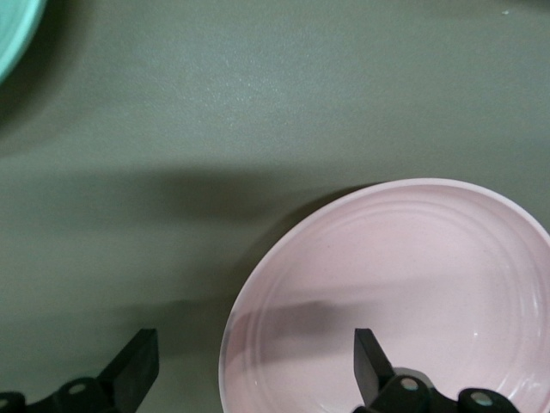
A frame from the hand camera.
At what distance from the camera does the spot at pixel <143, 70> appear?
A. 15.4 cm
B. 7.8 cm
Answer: A
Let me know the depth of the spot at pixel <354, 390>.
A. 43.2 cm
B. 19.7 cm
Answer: B
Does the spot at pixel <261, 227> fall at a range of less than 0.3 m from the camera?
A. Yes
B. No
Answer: A
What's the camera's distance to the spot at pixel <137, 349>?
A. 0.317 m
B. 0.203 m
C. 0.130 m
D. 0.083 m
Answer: C
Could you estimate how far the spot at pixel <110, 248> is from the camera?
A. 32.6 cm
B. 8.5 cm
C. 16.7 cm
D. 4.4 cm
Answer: C
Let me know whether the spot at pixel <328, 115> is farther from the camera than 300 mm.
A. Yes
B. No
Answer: B
